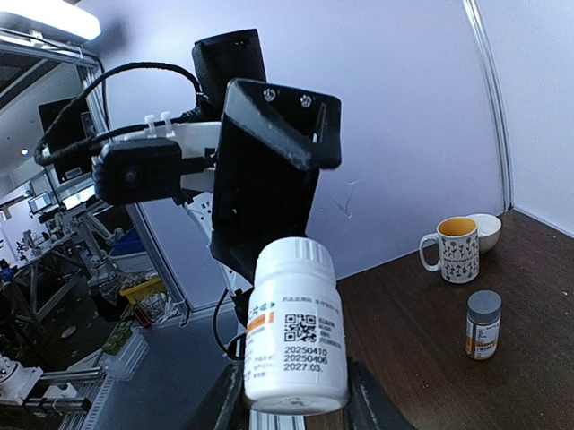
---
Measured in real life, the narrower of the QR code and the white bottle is the QR code.
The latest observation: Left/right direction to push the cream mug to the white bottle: left.
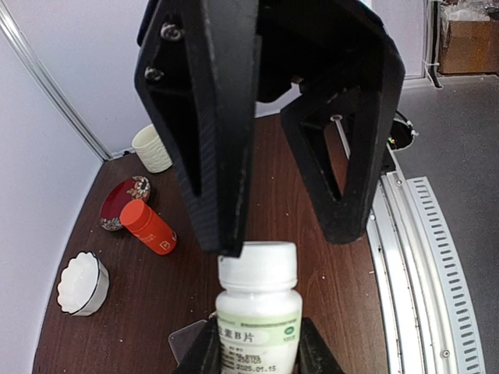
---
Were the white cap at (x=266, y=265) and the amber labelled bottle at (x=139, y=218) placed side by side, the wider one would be the amber labelled bottle.
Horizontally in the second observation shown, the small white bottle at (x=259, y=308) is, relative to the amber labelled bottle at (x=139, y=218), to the right.
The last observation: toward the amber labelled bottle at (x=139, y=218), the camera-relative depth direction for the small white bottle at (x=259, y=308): farther
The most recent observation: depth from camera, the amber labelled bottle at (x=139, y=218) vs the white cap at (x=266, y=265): farther
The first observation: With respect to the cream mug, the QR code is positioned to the left in the frame.
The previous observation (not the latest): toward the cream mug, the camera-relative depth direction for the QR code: farther
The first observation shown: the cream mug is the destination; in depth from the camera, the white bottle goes farther
